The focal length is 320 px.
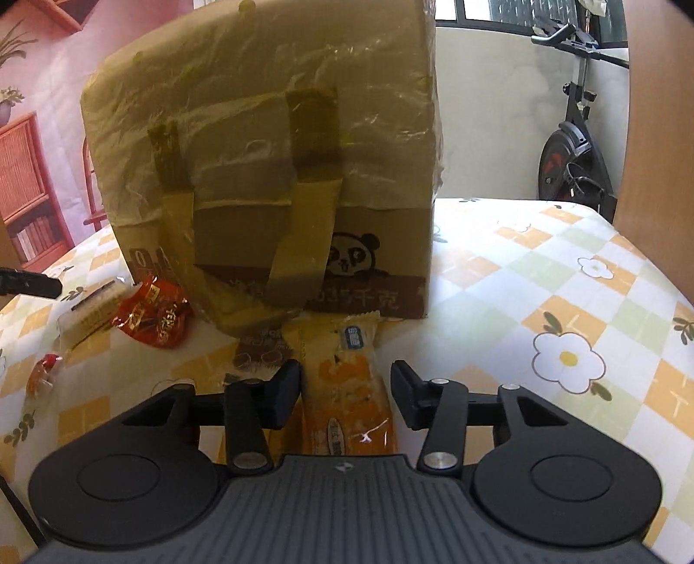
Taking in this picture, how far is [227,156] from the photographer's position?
0.180 metres

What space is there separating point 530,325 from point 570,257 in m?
0.132

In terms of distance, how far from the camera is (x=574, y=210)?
37.2cm

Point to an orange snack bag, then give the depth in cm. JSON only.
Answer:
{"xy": [347, 391], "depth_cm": 12.7}

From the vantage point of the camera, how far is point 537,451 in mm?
52

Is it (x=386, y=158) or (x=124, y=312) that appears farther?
(x=124, y=312)

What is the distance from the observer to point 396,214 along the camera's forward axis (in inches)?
7.02

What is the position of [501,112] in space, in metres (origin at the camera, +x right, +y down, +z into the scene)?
(0.751, -0.848, 1.253)

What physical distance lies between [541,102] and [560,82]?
169 mm

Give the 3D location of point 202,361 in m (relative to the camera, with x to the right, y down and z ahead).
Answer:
(-0.100, 0.051, 0.208)

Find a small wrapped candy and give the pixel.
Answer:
[43, 373]

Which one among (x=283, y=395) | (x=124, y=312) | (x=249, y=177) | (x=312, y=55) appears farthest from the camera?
(x=124, y=312)

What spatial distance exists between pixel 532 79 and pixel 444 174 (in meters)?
0.702

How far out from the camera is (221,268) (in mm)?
238

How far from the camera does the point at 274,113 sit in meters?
0.158

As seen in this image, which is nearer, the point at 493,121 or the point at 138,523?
the point at 138,523

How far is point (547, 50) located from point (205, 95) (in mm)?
1691

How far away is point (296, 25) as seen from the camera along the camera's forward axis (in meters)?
0.126

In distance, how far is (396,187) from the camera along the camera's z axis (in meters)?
0.169
